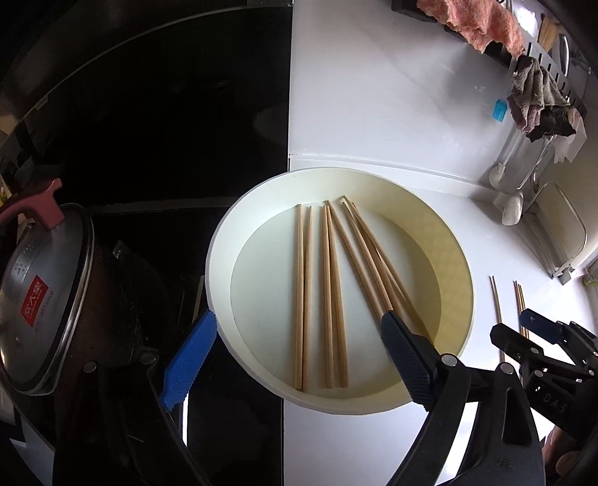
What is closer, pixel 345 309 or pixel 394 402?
pixel 394 402

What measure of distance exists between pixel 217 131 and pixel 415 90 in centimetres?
30.9

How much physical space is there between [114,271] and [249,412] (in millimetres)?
191

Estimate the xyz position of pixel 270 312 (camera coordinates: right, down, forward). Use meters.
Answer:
(-0.030, 0.065, 0.231)

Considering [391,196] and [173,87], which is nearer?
[173,87]

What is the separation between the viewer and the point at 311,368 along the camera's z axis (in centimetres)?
19.8

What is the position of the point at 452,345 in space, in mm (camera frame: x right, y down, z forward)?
(151, 95, 175)

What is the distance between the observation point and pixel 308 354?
0.20 metres

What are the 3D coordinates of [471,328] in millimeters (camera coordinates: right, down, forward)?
(169, 77, 168)

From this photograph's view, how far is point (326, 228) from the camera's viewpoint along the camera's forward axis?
295 mm

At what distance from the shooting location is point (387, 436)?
0.17 m

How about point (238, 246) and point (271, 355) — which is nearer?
point (271, 355)

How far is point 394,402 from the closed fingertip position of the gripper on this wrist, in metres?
0.11

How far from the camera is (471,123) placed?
29.3cm

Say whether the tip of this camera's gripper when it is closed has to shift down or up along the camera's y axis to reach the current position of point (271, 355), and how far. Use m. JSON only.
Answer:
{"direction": "down", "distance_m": 0.067}

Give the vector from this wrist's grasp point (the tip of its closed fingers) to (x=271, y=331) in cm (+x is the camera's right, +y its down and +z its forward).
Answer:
(-2.7, 4.8, 8.9)

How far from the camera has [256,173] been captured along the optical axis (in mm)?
317

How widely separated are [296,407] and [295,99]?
0.41 meters

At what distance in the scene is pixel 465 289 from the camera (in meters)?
0.21

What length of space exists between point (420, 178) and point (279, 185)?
0.30 meters

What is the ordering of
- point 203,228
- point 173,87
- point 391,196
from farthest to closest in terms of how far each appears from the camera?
point 203,228 → point 391,196 → point 173,87

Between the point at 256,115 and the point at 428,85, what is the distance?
10.98 inches

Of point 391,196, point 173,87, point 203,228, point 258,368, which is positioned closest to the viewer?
point 258,368

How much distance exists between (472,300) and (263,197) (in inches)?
10.62

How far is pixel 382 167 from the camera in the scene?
389 mm

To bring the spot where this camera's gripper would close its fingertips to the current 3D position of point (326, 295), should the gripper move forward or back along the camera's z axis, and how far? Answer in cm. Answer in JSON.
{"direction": "forward", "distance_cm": 11.2}

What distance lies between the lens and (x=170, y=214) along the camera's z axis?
0.34 metres
